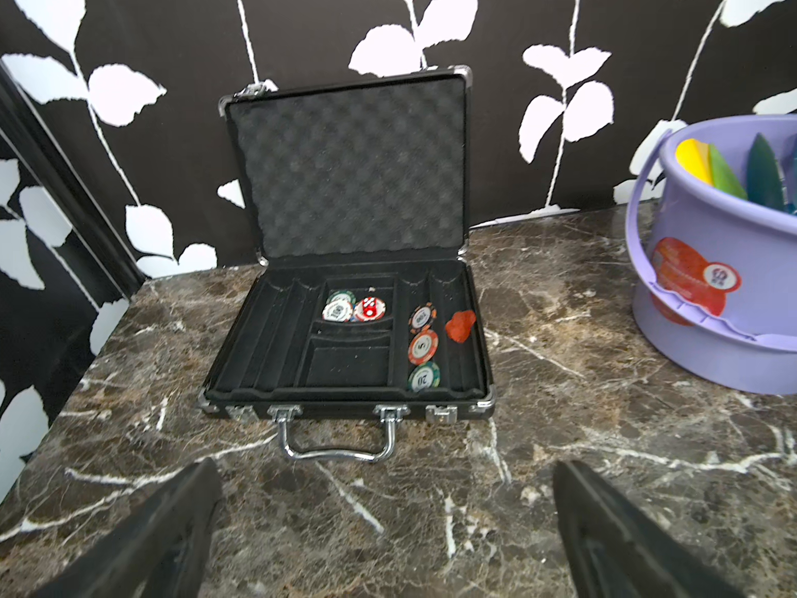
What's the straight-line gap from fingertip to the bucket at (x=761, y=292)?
332 mm

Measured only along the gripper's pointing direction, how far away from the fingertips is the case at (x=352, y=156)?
392 mm

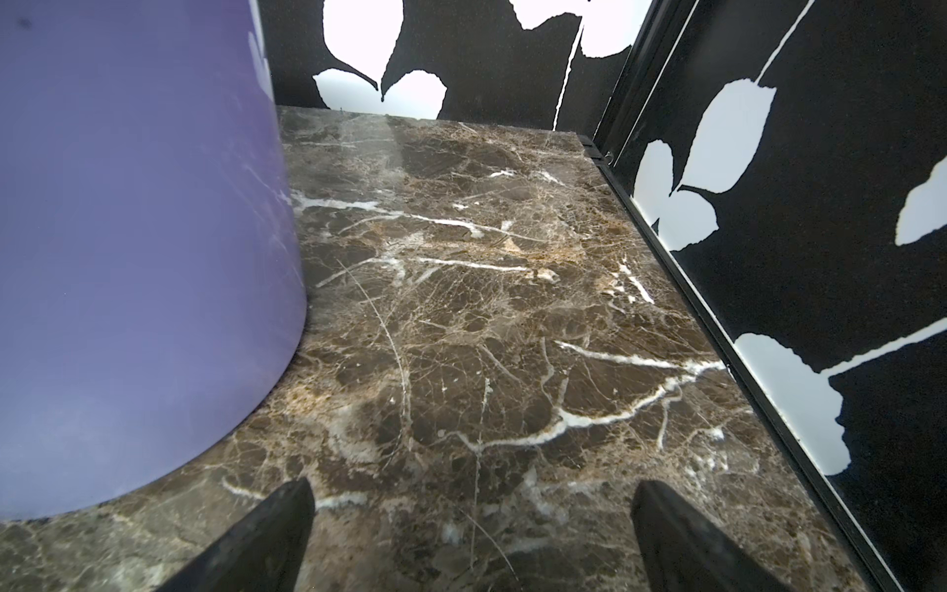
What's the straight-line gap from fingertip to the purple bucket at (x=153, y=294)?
105 mm

